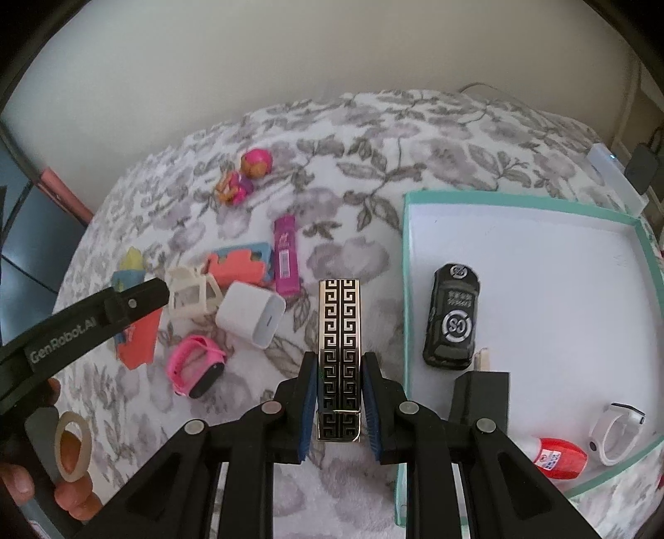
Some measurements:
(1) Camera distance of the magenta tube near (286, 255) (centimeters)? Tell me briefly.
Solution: It's about 21.5 centimetres away.
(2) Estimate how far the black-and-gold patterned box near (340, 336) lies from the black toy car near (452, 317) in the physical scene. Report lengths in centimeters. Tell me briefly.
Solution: About 6.9 centimetres, straight-line.
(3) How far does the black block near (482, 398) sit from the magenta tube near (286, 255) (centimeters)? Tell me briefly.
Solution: They're about 18.0 centimetres apart.
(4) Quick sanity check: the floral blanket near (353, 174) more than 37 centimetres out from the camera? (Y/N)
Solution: N.
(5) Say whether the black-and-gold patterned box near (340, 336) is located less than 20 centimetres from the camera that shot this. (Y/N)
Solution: Y.
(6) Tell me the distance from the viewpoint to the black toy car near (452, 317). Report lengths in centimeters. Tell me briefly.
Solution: I'd say 14.0 centimetres.
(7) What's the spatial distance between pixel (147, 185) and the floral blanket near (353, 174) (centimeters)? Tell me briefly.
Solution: Roughly 48.3 centimetres in a straight line.
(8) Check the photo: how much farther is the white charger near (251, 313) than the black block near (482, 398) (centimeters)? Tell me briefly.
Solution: Roughly 7.2 centimetres.
